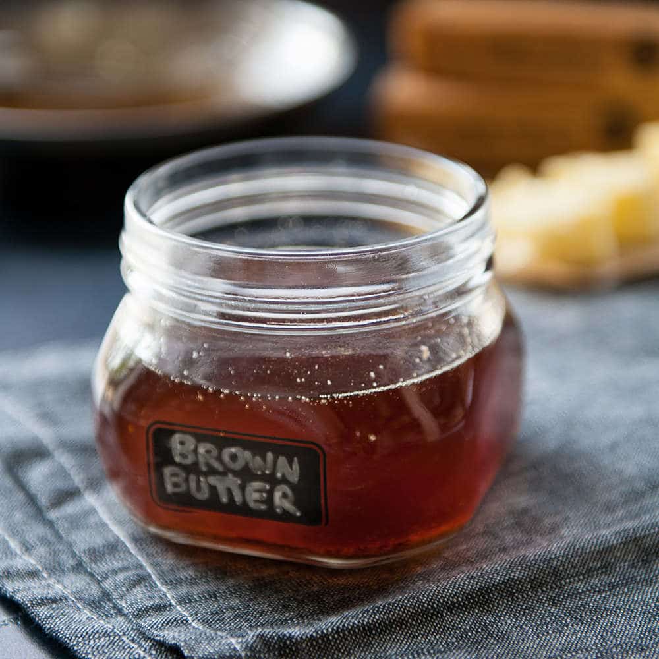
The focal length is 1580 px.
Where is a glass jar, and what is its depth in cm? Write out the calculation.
Position in the image: (307, 352)
Edges: (264, 553), (353, 141)
Span in pixels = √((353 - 264)² + (553 - 141)²) = 422 px
Real span ≈ 8.0 cm
Depth = focal length × real span / span in pixels = 1580 × 8.0 / 422 = 30.0 cm
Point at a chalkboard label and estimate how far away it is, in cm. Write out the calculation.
Position in the image: (236, 474)
Edges: (148, 458), (325, 489)
Span in pixels = √((325 - 148)² + (489 - 458)²) = 180 px
Real span ≈ 3.4 cm
Depth = focal length × real span / span in pixels = 1580 × 3.4 / 180 = 29.8 cm
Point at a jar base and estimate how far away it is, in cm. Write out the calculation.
Position in the image: (294, 553)
Edges: (131, 513), (447, 540)
Span in pixels = √((447 - 131)² + (540 - 513)²) = 317 px
Real span ≈ 6.1 cm
Depth = focal length × real span / span in pixels = 1580 × 6.1 / 317 = 30.4 cm
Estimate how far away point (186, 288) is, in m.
0.30
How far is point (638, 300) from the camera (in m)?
0.42
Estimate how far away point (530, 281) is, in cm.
43.1
